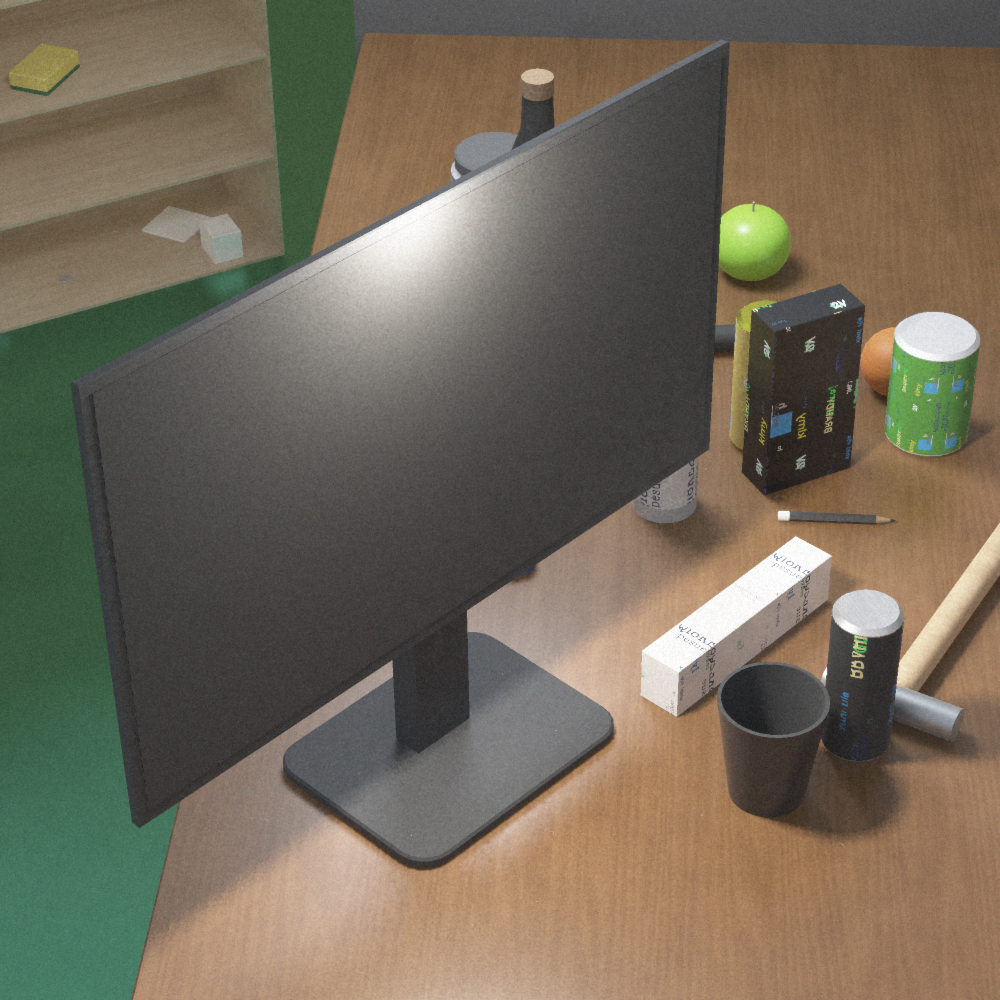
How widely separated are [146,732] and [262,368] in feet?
0.85

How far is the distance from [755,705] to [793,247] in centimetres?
74.1

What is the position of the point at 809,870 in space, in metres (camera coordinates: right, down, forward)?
(0.226, 0.270, 1.841)

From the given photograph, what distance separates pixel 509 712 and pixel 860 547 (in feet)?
1.20

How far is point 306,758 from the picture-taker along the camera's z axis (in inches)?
75.80

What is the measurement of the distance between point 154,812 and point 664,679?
0.45m

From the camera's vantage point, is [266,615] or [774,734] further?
[774,734]

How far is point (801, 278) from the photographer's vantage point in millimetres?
2465

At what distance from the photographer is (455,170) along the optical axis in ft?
8.06

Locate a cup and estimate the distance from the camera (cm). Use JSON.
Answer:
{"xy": [770, 710], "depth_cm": 190.1}

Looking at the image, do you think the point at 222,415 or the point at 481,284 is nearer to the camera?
the point at 222,415

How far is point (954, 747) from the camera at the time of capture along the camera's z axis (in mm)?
1942

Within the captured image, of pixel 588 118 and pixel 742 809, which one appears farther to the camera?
pixel 742 809

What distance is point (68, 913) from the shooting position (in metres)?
2.97

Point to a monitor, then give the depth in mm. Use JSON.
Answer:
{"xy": [407, 472], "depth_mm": 1746}

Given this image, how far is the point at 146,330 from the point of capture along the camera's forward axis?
3930 mm

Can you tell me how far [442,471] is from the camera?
1775 mm

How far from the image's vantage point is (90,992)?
2.87 m

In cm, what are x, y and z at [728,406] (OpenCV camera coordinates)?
(20.8, -8.5, 229.8)
